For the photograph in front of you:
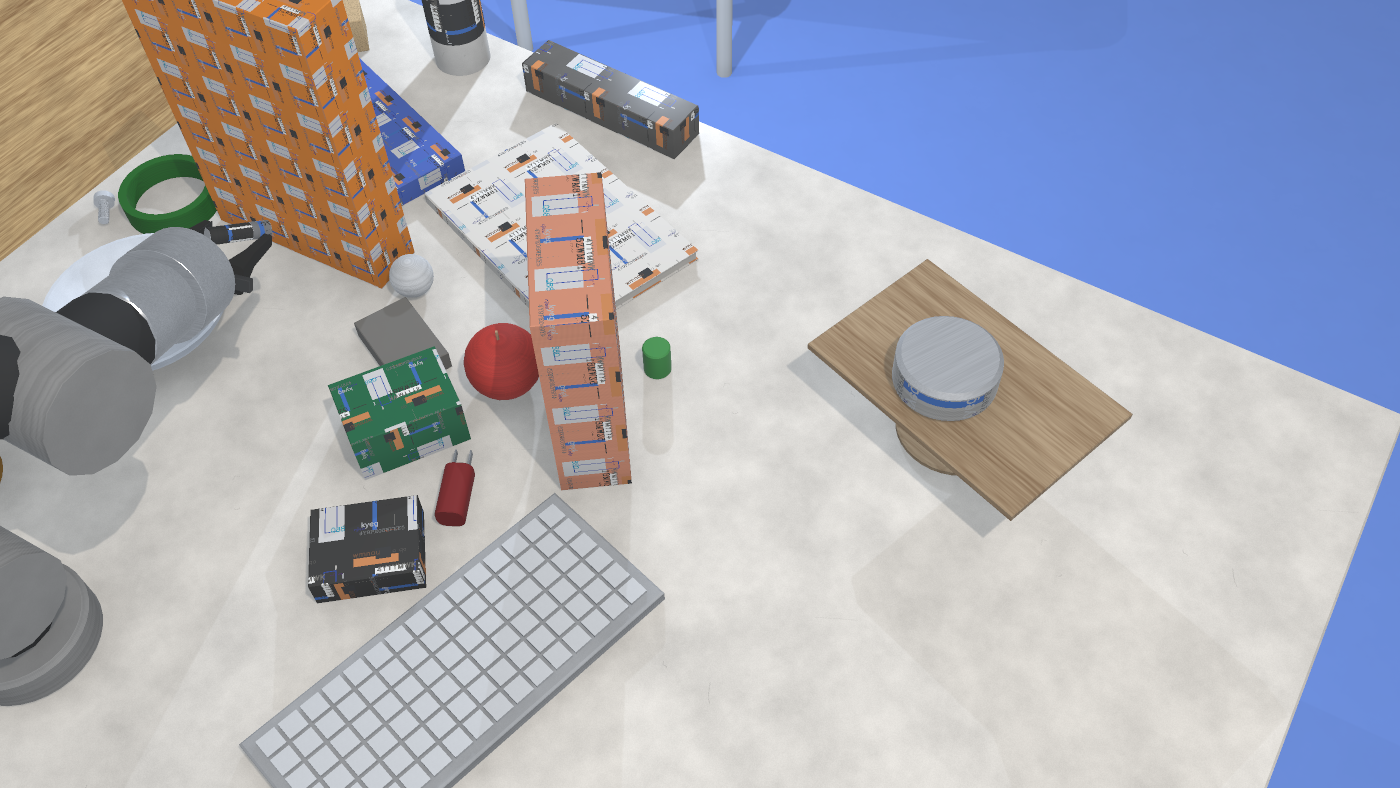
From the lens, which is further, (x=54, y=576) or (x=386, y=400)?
(x=386, y=400)

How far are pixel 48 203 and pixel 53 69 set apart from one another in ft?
0.55

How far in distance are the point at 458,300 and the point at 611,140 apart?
0.25m

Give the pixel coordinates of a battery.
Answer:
[238,232]

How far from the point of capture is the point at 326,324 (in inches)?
45.81

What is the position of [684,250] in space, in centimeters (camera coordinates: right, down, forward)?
(-1.5, -13.5, 119.4)

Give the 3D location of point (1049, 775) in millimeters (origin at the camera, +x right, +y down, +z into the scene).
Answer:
(249, 272, 905)

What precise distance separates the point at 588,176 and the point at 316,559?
36.4 cm

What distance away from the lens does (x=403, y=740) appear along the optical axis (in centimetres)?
91.3

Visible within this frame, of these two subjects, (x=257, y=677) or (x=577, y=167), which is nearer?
(x=257, y=677)

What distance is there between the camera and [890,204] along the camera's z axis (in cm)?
124.4

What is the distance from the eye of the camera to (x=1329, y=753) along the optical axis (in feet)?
5.12

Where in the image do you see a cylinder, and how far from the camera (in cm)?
(656, 357), 109.5 cm

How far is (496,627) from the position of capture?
961mm

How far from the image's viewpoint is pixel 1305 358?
1.92 m

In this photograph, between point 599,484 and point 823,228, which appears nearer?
point 599,484

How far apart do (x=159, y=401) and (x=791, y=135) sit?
1.37 meters

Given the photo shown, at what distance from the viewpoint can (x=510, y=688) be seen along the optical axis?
3.058 ft

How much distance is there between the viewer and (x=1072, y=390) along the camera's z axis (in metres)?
1.02
